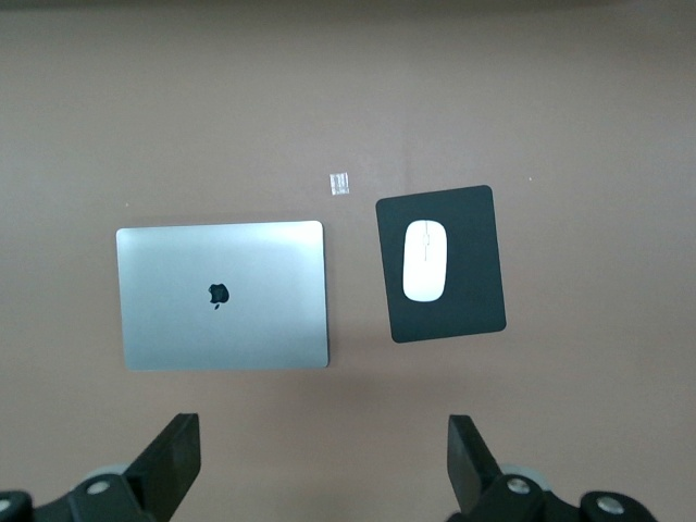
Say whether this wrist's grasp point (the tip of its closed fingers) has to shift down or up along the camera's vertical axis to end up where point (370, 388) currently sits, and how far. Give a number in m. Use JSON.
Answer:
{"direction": "down", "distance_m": 0.117}

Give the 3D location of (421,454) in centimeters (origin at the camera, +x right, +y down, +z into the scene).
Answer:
(10.3, 27.6, 61.5)

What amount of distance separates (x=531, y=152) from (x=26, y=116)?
0.732 meters

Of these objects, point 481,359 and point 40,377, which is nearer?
point 481,359

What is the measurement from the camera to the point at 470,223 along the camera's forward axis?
0.589 metres

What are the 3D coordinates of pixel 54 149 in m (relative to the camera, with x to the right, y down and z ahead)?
(-0.439, -0.172, 0.618)

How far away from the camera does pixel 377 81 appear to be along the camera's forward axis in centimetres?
58.4

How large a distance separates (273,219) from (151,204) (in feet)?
0.599

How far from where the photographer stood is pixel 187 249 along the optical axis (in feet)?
1.986

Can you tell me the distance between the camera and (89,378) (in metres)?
0.638

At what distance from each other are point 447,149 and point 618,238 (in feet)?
0.875

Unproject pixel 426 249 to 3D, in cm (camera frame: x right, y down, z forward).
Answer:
(10.6, -2.3, 59.5)

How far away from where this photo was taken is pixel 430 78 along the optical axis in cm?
58.0

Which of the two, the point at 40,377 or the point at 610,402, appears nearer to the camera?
the point at 610,402

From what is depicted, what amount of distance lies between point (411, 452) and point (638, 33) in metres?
0.659

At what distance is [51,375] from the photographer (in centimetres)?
64.1

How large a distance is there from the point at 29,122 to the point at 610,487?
1001 mm

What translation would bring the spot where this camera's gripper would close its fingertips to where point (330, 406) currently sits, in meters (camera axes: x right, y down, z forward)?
(-0.021, 0.144, 0.454)

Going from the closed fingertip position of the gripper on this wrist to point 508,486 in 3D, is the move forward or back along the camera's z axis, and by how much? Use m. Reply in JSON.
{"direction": "back", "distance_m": 0.061}

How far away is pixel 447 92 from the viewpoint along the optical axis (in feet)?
1.903

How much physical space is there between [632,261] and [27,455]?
0.946 meters

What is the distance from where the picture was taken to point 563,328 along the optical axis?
1.940 feet

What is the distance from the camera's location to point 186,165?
608 mm

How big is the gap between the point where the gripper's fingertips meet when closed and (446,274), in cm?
45.8
